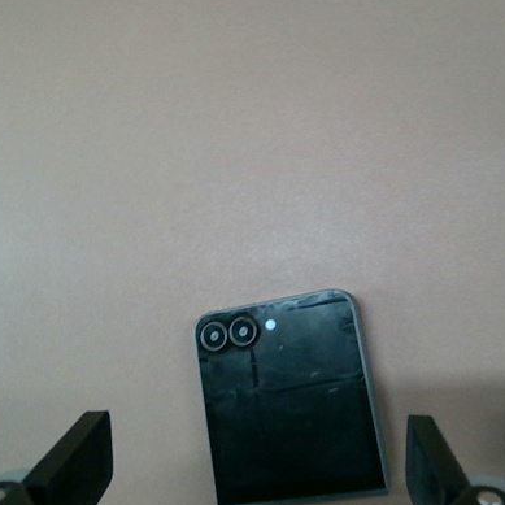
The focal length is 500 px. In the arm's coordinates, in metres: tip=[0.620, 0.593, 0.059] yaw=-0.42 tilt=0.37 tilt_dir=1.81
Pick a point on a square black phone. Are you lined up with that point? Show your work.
Square black phone: pixel (286, 382)
Where the gripper would land: (299, 405)
Gap right in the image ≈ -0.005 m
Gap up in the image ≈ 0.010 m
Image right, in the arm's axes = (cos(yaw), sin(yaw)) = (cos(-0.42), sin(-0.42)) = (0.913, -0.408)
Image up, in the arm's axes = (-sin(yaw), cos(yaw)) = (0.408, 0.913)
Move = gap right × image right + gap up × image up = -0.005 × (0.913, -0.408) + 0.010 × (0.408, 0.913) = (0.000, 0.011) m
Goal = tip + move = (0.620, 0.593) + (0.000, 0.011) = (0.620, 0.604) m
Distance to move = √(0.000² + 0.011²) = 0.011 m
Lined up (within 0.02 m)? 0.011 < 0.02, so yes
